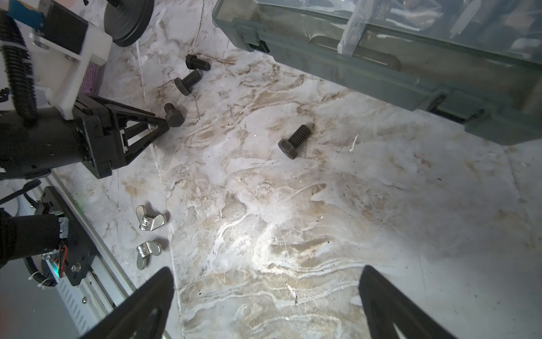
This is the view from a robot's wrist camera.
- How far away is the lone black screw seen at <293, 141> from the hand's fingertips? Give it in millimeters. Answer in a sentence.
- The gap from the gripper tips to the lone black screw seen at <293, 141> is around 130 mm.
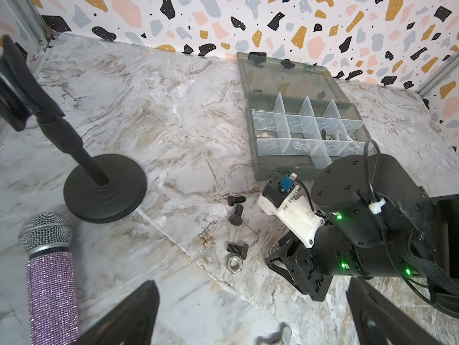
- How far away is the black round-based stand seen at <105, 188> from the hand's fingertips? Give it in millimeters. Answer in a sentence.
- The gap from the gripper tips to the black round-based stand seen at <105, 188> is around 319 mm.
